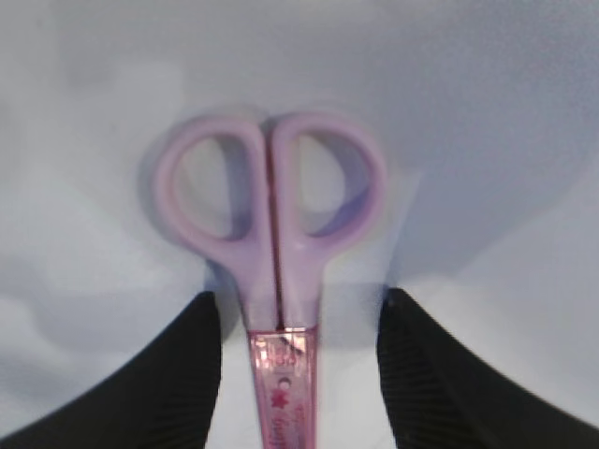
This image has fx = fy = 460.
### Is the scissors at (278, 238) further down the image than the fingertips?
no

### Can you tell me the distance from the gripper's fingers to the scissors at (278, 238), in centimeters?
2.2cm

